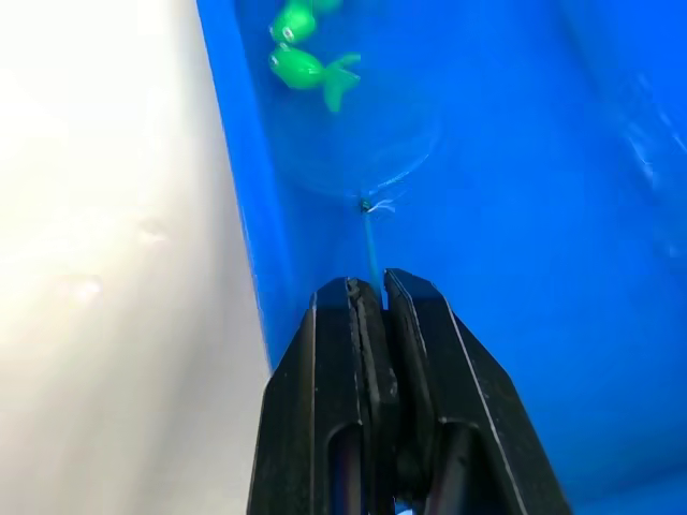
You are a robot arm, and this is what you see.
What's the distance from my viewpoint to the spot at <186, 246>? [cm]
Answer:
Approx. 18.1 cm
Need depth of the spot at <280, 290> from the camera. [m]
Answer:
Approx. 0.092 m
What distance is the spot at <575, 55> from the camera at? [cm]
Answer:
Approx. 18.3 cm
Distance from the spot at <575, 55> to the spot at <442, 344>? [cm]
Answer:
Approx. 17.9 cm
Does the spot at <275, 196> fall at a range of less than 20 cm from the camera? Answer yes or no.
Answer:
Yes
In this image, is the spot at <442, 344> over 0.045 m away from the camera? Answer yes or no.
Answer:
Yes
